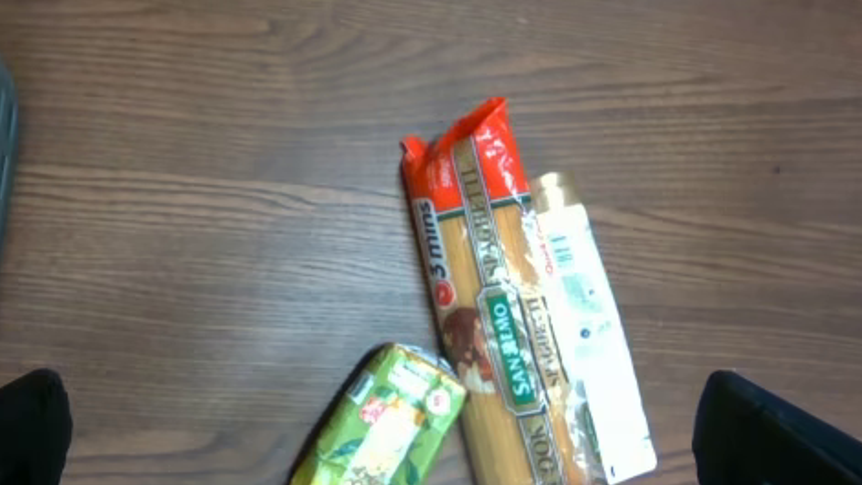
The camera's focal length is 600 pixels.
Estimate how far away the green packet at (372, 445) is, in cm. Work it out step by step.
True size ≈ 6.7 cm
Edges: (327, 419), (425, 477)
Apparent size = √((425 - 327)² + (477 - 419)²) = 114 px
Distance = focal length · true size / apparent size = 600 · 6.7 / 114 = 35.3 cm
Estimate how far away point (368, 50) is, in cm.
44.8
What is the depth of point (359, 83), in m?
0.441
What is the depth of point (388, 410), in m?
0.358
